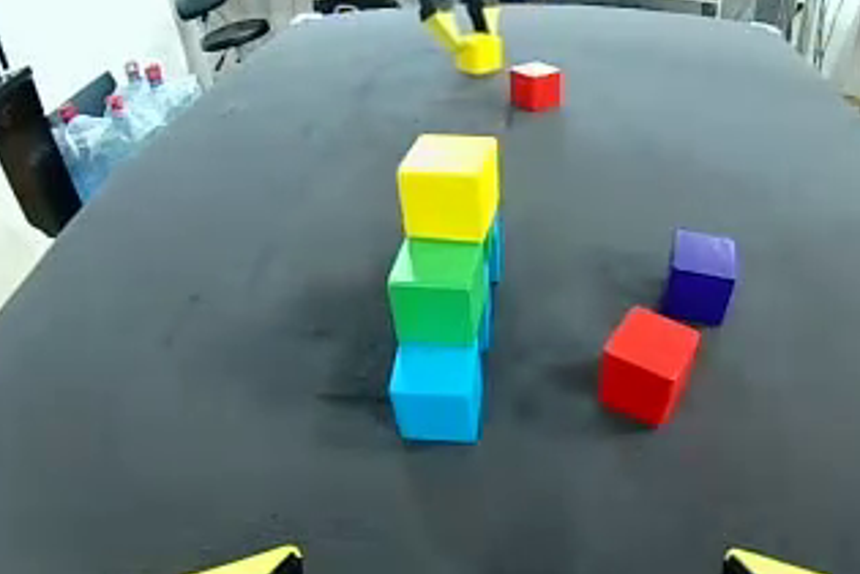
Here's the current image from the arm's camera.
### Checking: how far is the red cube at pixel (x=651, y=351) from my camera right now, in meters? Round it.
0.21

### I need the width of the red cube at pixel (x=651, y=351). Measure in meters. Round it.
0.03

### gripper aperture needed for the blue cube at pixel (x=438, y=378), in meters? Round it.
0.03

### How far does the green cube at pixel (x=438, y=288) lie from the point of view of this shot, in meters? Round it.
0.20

